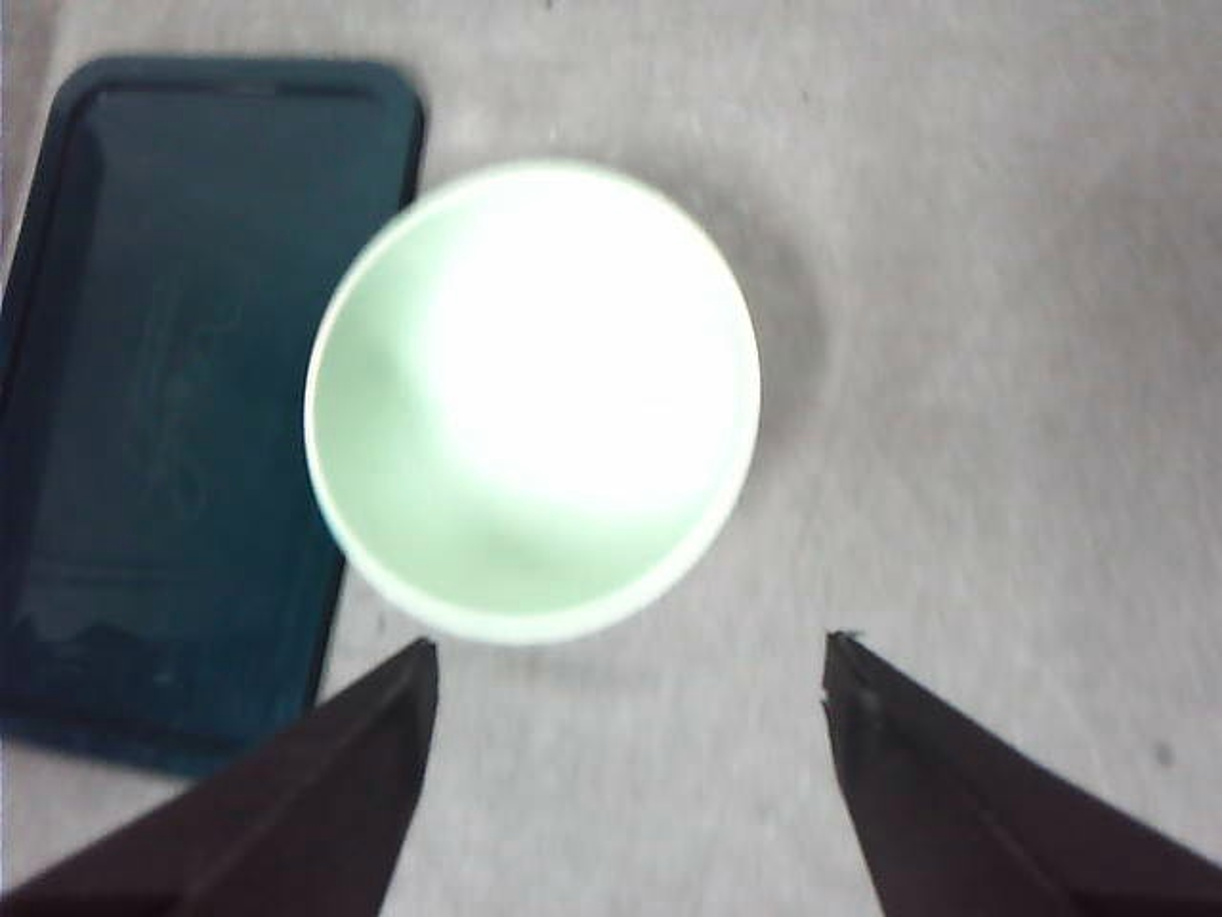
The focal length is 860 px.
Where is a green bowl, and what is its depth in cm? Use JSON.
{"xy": [531, 386], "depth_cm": 31.0}
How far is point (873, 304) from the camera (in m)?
0.292
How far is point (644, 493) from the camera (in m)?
0.296
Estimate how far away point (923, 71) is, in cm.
30.3
